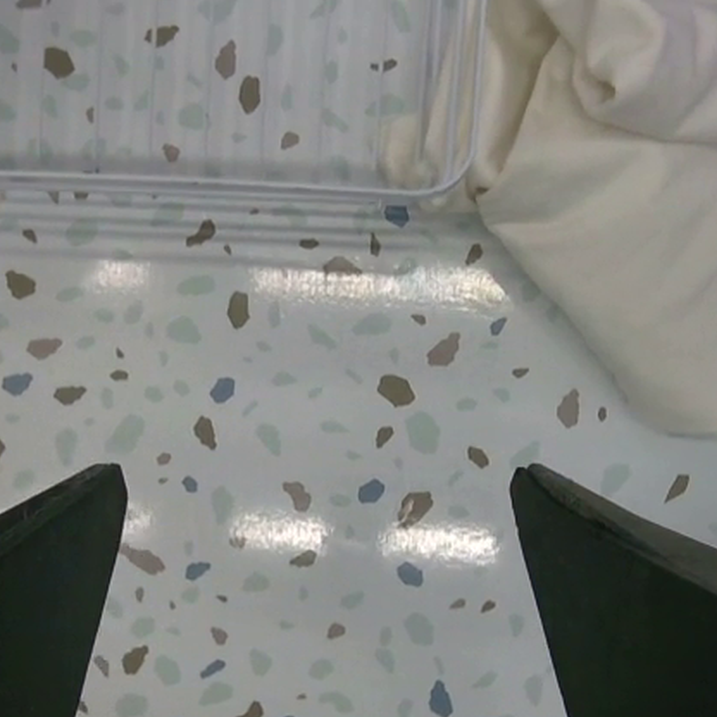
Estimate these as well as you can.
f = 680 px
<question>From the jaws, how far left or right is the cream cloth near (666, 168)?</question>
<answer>right 15.4 centimeters</answer>
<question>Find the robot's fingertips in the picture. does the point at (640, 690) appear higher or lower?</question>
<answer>lower</answer>
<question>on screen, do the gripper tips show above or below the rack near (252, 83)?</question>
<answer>below</answer>
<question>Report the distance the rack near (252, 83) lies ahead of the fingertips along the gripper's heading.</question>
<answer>~29.0 centimeters</answer>
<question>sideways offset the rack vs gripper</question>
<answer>left 3.8 centimeters</answer>
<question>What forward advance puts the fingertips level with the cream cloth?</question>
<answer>~18.8 centimeters</answer>
